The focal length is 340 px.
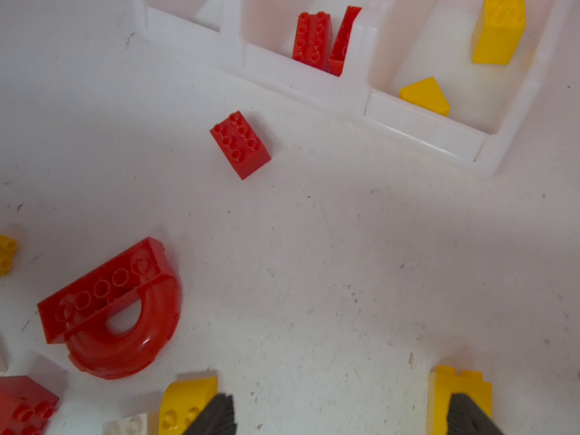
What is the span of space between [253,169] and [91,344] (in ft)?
0.586

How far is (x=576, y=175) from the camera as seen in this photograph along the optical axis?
238mm

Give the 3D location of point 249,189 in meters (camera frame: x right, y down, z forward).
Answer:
(-0.034, -0.023, 0.310)

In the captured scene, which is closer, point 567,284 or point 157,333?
point 567,284

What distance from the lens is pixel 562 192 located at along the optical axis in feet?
0.777

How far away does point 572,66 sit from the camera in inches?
10.63

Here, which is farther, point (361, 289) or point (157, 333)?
point (157, 333)

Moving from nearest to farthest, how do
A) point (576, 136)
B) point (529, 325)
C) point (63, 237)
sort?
point (529, 325)
point (576, 136)
point (63, 237)

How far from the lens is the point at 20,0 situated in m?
0.497

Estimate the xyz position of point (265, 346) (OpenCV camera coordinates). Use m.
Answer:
(-0.017, 0.090, 0.258)

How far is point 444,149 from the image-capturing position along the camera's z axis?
24.0 cm

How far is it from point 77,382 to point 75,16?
1.313 feet

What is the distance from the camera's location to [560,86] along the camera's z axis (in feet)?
0.874

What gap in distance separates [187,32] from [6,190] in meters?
0.232

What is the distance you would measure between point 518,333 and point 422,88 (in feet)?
0.607

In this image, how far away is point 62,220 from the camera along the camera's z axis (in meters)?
0.350

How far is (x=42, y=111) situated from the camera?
0.410 meters

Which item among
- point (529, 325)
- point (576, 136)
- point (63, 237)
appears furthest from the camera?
point (63, 237)

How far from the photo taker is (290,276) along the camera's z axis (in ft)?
0.892

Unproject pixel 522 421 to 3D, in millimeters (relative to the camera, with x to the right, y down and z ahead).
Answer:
(150, 123, 197)

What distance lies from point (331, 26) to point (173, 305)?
0.279 meters

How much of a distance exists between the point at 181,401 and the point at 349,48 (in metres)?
0.264

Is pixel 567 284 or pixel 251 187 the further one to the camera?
pixel 251 187
